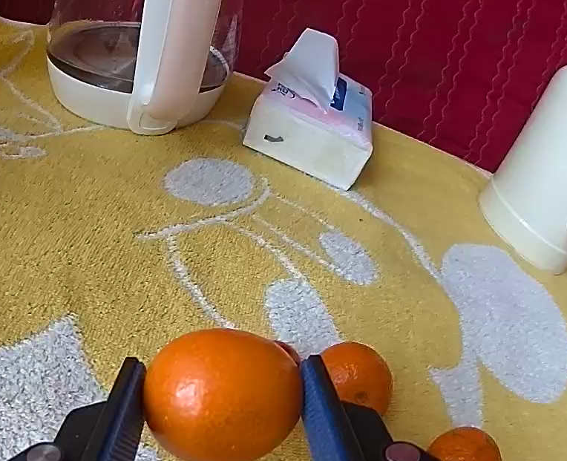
Prompt: distance from camera to the tissue pack located at (312, 116)? Roughly is fine.
Response: Estimated at 0.33 metres.

Prompt: distance from camera to point (98, 169)? Roughly is fine.
Response: It's 0.26 metres away.

Prompt: Please identify which of point (396, 29) and point (181, 172) is nearest the camera.
Response: Point (181, 172) is nearer.

Prompt: What's the distance from my viewpoint to point (139, 397)? Roughly is fine.
Response: Maybe 0.10 metres.

Prompt: Looking at this photo, is point (249, 322) or point (329, 395) farther from where the picture was taken?
Response: Point (249, 322) lies farther out.

Prompt: depth of point (496, 381)
Roughly is fine.
Response: It's 0.25 metres away.

Prompt: Straight-line distance, the tissue pack located at (312, 116) to point (396, 29)? Roughly is fine.
Response: About 0.50 metres apart.

Prompt: how far point (181, 172) from point (98, 169)
Roughly is fine.
Response: It comes to 0.06 metres.

